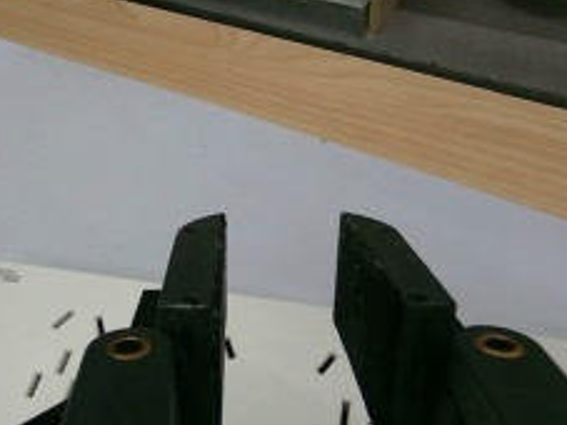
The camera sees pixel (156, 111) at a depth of 28.3 centimeters.
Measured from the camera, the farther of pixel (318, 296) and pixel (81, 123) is pixel (81, 123).
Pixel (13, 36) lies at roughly 38.0 centimeters from the camera.
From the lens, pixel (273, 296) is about 20.7 centimeters away.
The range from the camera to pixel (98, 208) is 24.0 centimeters.
